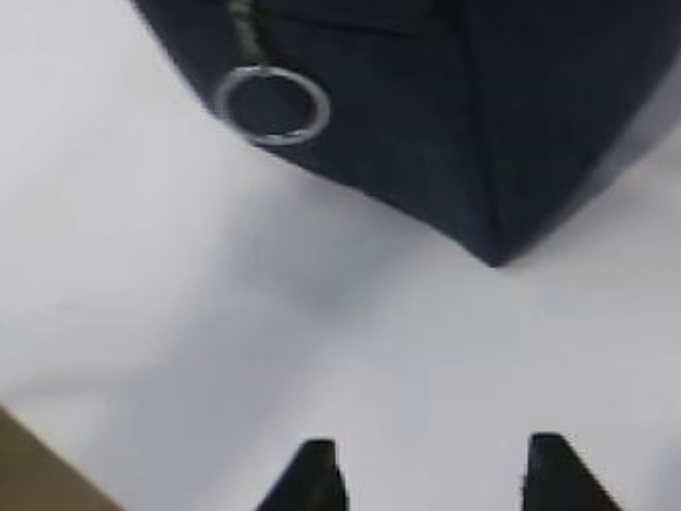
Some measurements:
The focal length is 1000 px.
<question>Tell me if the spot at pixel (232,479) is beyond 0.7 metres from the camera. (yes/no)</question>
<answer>No</answer>
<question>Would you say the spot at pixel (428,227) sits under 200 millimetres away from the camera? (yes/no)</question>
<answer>No</answer>
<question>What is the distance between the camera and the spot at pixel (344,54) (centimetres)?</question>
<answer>Looks like 25.4 centimetres.</answer>
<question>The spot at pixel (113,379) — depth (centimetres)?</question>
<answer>I'd estimate 32.2 centimetres.</answer>
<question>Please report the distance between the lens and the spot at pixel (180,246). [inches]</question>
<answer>Roughly 13.4 inches from the viewpoint.</answer>
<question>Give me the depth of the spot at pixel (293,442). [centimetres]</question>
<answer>Around 29.3 centimetres.</answer>
